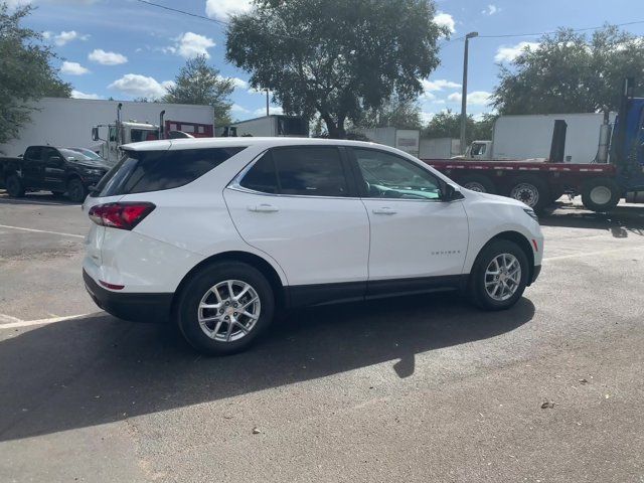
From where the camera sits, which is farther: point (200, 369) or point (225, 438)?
point (200, 369)

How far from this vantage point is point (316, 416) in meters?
3.51

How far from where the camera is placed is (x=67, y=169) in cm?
1733

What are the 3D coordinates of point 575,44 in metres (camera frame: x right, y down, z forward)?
(16.64, -12.94, 36.41)

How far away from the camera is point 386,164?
5.14m

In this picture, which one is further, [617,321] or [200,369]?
[617,321]

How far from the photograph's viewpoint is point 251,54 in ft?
99.5

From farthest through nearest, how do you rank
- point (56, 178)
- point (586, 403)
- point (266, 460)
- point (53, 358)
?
point (56, 178), point (53, 358), point (586, 403), point (266, 460)

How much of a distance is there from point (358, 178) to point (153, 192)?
5.83ft

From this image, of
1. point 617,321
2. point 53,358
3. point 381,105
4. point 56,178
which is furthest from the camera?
point 381,105

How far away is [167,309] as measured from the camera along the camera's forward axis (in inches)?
165

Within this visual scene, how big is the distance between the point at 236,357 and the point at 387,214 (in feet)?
5.85

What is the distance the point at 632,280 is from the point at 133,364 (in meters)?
6.19

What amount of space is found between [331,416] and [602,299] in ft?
13.4

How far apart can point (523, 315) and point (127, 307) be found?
12.4 ft

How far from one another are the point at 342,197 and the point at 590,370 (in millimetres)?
2371

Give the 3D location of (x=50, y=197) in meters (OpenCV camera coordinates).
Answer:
(-9.60, -1.55, 19.59)

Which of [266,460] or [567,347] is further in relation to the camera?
[567,347]

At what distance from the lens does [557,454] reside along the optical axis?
10.1 ft

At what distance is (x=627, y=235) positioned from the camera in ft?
38.4

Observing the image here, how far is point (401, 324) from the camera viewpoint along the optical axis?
5293 millimetres

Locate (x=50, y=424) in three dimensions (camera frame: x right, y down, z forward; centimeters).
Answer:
(-164, 111, 335)

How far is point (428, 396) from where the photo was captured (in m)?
3.77
